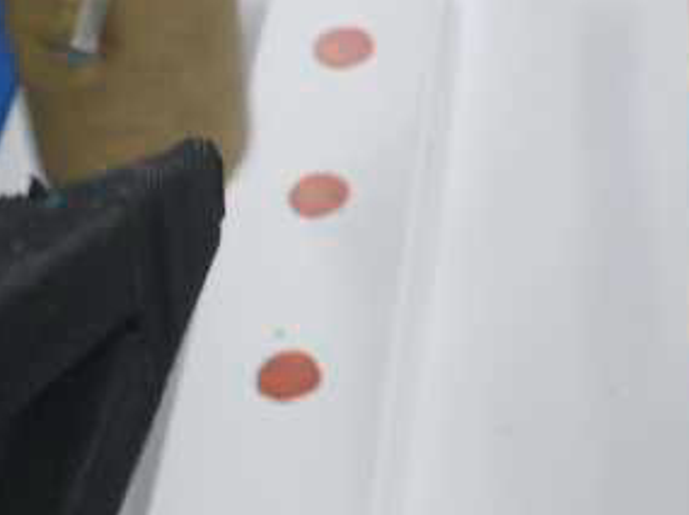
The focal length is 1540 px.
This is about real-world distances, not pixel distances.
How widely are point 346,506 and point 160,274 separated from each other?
0.23 metres

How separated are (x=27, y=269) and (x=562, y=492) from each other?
0.28 meters

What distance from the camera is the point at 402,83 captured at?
0.46 metres

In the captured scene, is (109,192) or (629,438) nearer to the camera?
(109,192)

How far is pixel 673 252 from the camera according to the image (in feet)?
1.40

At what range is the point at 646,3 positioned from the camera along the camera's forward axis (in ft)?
1.61

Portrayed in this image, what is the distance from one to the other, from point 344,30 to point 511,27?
56 mm

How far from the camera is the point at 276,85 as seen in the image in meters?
0.47

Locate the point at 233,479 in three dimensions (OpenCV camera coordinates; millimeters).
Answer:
(-27, 54, 382)

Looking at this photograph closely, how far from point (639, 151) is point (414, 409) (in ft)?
0.36

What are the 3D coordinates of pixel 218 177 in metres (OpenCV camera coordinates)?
(-0.014, -0.009, 0.169)

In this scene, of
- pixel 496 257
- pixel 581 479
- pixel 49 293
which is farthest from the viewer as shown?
pixel 496 257

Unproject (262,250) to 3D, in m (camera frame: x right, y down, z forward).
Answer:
(-0.022, -0.002, 0.428)

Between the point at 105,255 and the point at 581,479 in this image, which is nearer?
the point at 105,255

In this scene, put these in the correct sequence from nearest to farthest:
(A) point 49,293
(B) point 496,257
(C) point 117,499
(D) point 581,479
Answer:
(A) point 49,293 → (C) point 117,499 → (D) point 581,479 → (B) point 496,257

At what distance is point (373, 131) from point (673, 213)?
0.09 m

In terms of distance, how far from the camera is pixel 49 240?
12.8 centimetres

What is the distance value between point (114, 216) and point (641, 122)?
0.34 metres

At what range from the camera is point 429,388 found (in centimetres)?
41.1

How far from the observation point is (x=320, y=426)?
38.7 cm

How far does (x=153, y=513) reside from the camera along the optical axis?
0.38 metres

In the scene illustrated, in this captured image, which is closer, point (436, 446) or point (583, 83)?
point (436, 446)

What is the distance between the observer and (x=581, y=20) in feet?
1.61
